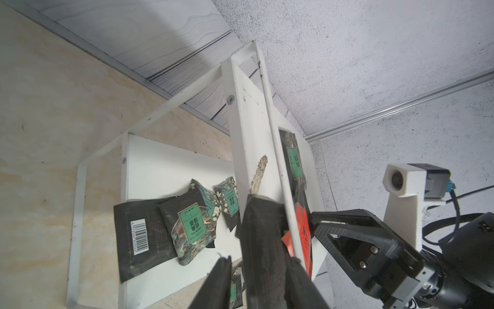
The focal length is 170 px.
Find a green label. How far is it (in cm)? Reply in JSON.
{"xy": [191, 217], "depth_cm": 25.9}
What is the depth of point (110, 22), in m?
0.318
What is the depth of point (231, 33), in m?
0.379
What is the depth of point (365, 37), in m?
0.444
